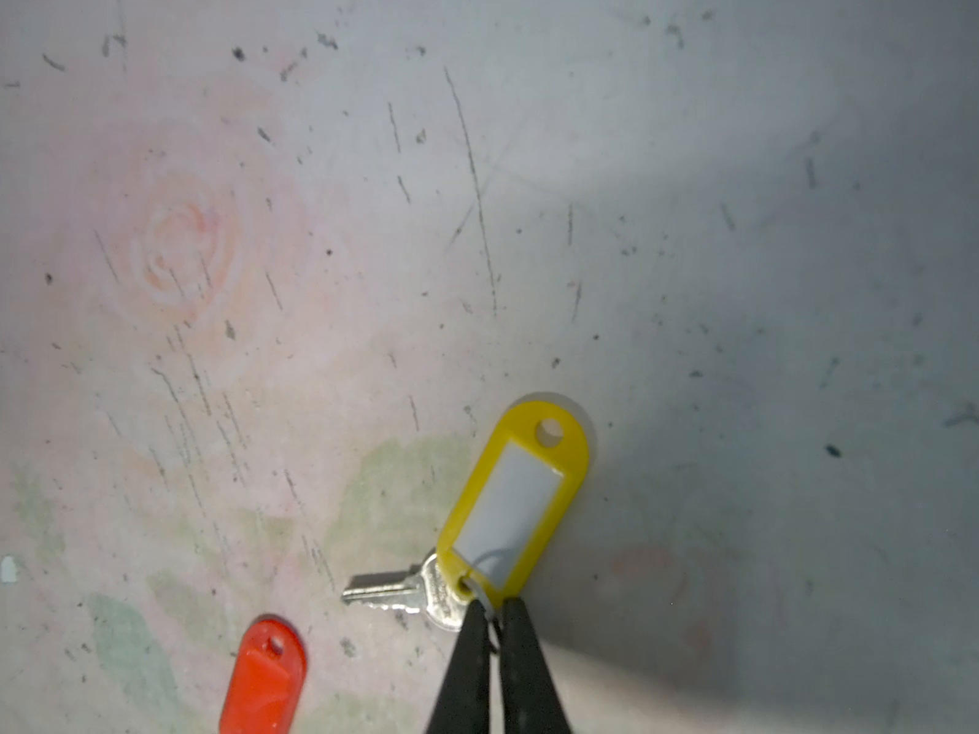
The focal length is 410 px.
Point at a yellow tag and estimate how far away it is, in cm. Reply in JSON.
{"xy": [524, 482], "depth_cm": 9.6}
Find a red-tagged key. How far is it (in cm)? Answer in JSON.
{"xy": [270, 658], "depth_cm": 12.1}
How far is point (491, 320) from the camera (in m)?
0.095
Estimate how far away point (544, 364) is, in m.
0.092
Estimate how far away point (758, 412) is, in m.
0.082
